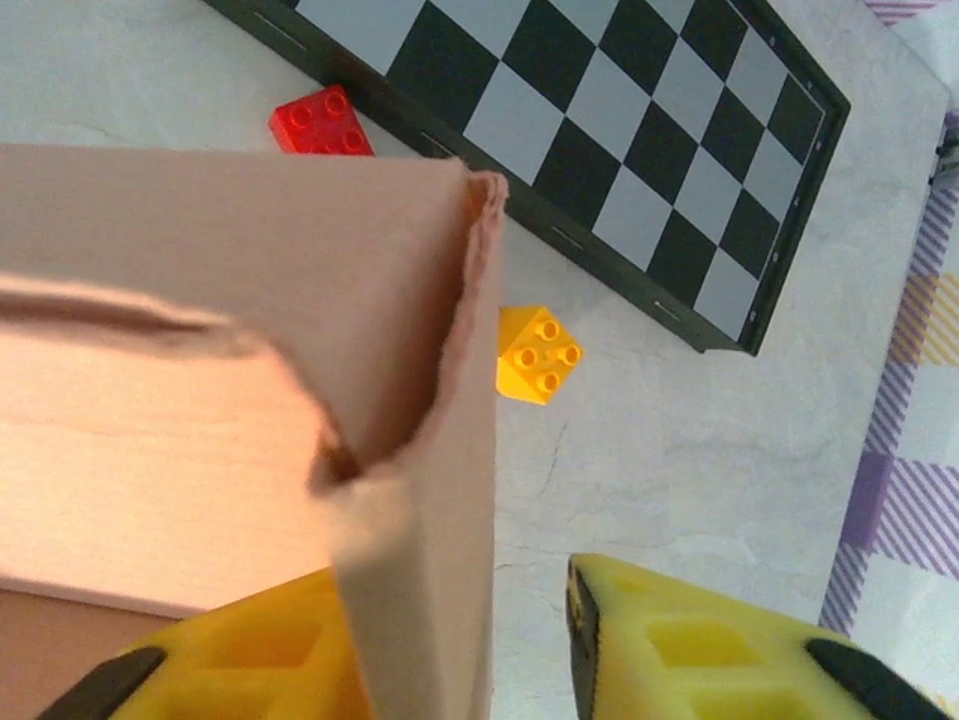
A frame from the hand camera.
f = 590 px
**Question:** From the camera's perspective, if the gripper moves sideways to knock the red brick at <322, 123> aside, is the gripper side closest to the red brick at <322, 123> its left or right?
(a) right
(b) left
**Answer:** b

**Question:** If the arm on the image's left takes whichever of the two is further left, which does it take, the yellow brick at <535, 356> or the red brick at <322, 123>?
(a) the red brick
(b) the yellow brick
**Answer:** a

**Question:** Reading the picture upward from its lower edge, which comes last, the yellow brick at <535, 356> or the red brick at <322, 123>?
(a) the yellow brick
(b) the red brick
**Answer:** b

